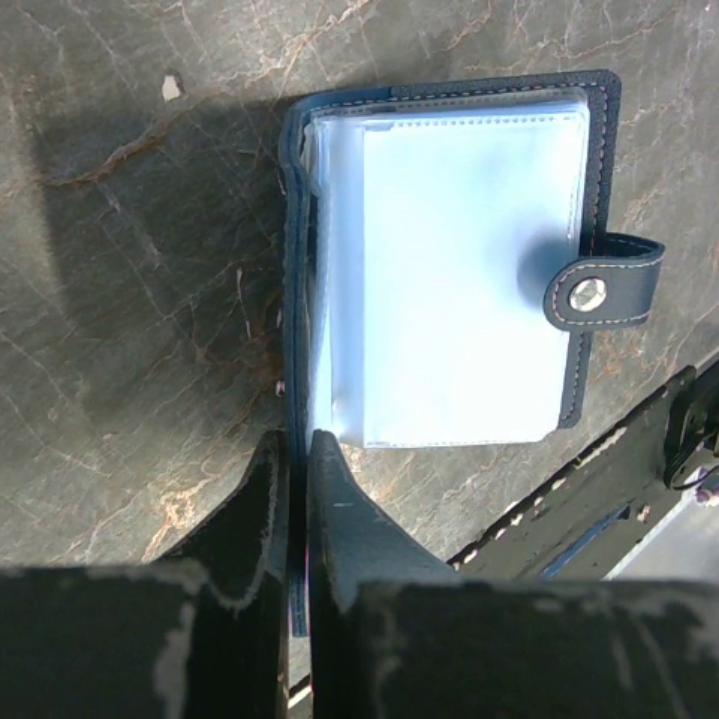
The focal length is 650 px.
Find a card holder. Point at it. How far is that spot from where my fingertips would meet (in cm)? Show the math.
Where the fingertips would meet: at (299, 442), depth: about 14.9 cm
Card holder: at (590, 292), depth: about 15.8 cm
Forward = object depth - fingertip depth = 15.8 - 14.9 = 0.9 cm
Right of the fingertips: about 7.1 cm
Down from the fingertips: about -3.5 cm
Total distance = sqrt(forward^2 + right^2 + down^2) = sqrt(0.9^2 + 7.1^2 + (-3.5)^2) = 8.0 cm
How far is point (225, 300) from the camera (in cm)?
16.7
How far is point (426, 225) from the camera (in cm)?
15.9
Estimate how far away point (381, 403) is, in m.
0.177
